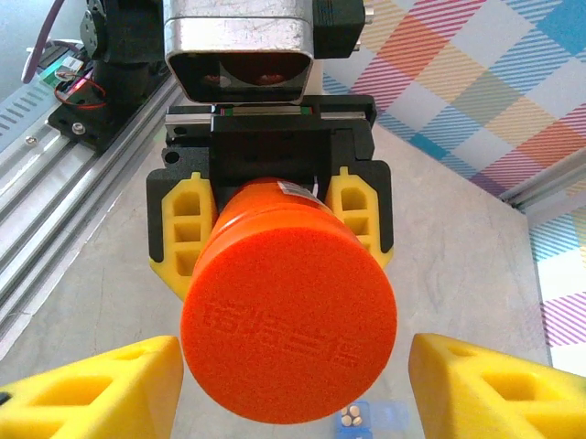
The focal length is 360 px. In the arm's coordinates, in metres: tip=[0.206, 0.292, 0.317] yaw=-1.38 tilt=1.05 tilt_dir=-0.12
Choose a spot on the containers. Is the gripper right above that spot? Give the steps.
Containers: at (385, 416)
Going straight down, the gripper lands at: (294, 356)
Error right in the image ≈ 0.278 m
Error up in the image ≈ -0.011 m
Image right, in the arm's axes = (cos(yaw), sin(yaw)) = (cos(-1.38), sin(-1.38)) = (0.190, -0.982)
Image up, in the arm's axes = (-sin(yaw), cos(yaw)) = (0.982, 0.190)
Move = error right * image right + error up * image up = 0.278 * (0.190, -0.982) + (-0.011) * (0.982, 0.190) = (0.042, -0.275) m
New position = tip + move = (0.206, 0.292) + (0.042, -0.275) = (0.248, 0.017) m
Distance to move = sqrt(0.042^2 + (-0.275)^2) = 0.278 m
Lined up (within 0.02 m)? 0.278 >= 0.02, so no
